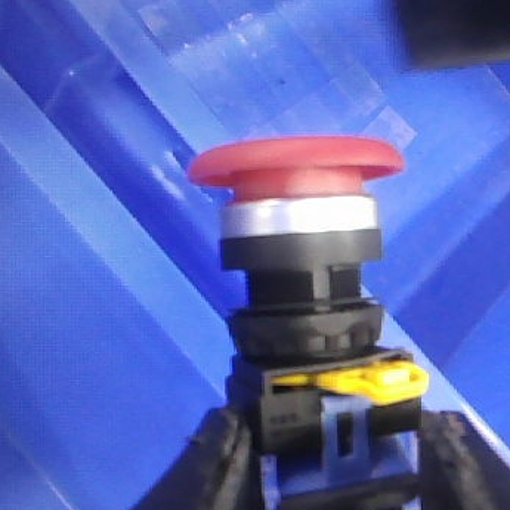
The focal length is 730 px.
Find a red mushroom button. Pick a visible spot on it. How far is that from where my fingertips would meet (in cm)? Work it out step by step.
Where the fingertips would meet: at (328, 505), depth ≈ 11.6 cm
Red mushroom button: at (296, 160), depth ≈ 11.0 cm
Ahead = object depth - fingertip depth = 11.0 - 11.6 = -0.6 cm
Right of the fingertips ≈ -0.5 cm
Down from the fingertips ≈ -5.4 cm
Straight-line distance = √(ahead² + right² + down²) = √((-0.6)² + (-0.5)² + (-5.4)²) = 5.5 cm
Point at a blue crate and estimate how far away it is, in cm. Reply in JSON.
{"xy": [36, 269], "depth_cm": 22.3}
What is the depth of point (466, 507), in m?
0.085
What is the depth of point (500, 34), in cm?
18.6
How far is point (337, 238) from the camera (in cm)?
11.4
